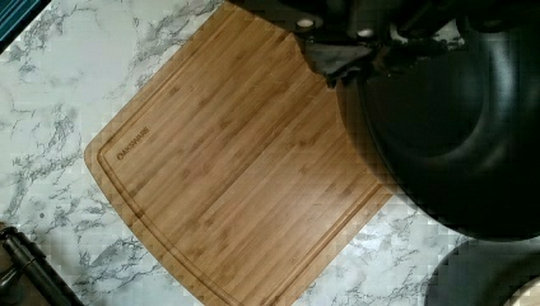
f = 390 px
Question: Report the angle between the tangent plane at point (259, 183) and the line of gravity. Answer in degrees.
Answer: about 88°

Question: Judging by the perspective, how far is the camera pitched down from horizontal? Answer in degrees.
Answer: about 80°

